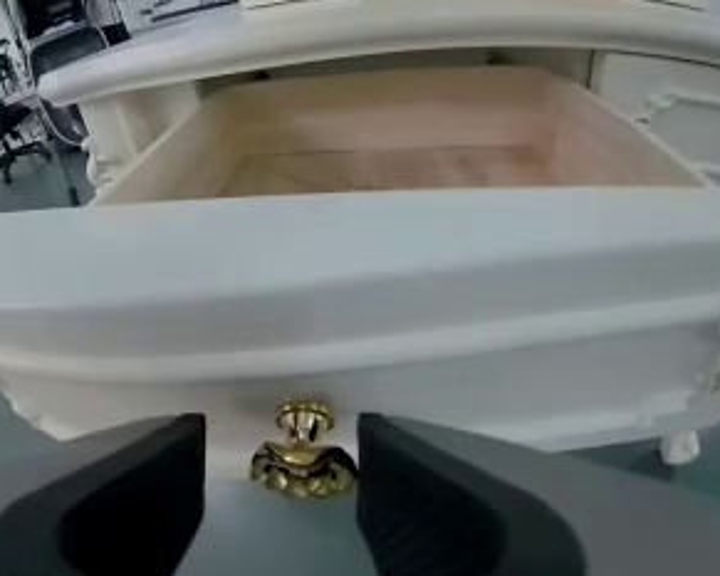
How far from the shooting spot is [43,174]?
1.965m

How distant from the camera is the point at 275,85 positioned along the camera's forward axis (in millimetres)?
308

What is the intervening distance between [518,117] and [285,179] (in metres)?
0.229

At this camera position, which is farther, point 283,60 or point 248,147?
point 248,147

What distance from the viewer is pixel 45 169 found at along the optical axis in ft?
6.628

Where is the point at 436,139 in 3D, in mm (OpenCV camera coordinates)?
(79, -142, 352)

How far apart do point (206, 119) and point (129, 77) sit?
75 mm

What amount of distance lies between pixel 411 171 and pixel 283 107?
13.7 centimetres

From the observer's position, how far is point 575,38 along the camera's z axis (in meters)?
0.229

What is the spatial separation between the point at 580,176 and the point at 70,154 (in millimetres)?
3152

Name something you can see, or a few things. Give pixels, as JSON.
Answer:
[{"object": "knob", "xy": [303, 446]}, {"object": "drawer", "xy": [399, 260]}]

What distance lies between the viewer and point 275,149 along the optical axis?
357mm

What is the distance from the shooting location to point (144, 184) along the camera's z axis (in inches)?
7.74

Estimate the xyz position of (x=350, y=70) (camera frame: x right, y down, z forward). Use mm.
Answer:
(-2, -193, 302)

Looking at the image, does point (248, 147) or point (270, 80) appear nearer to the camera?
point (270, 80)

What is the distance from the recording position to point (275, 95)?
315 mm

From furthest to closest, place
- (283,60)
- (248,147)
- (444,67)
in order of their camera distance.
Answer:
(248,147)
(444,67)
(283,60)

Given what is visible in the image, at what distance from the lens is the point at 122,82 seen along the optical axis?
237 millimetres
